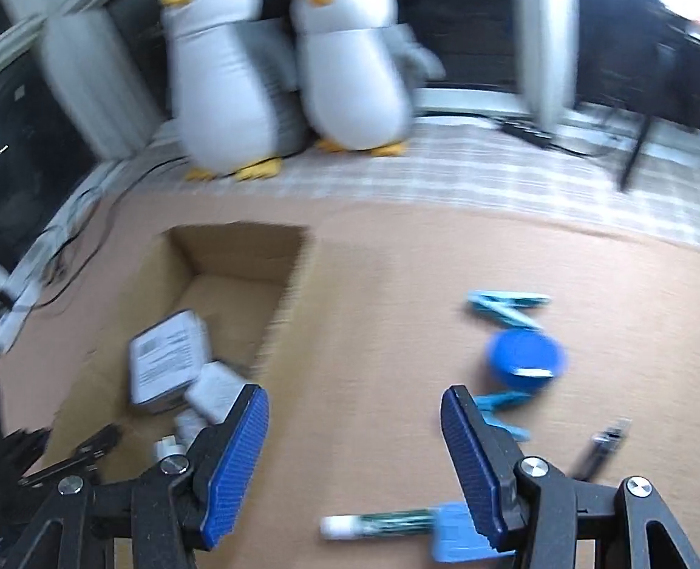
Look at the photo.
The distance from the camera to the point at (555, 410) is 205 millimeters.
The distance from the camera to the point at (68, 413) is 226 millimeters.
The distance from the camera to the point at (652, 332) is 211 millimeters.
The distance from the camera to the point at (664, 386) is 186 millimeters.
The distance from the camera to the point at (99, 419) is 254 millimeters.
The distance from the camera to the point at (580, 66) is 309 millimeters.
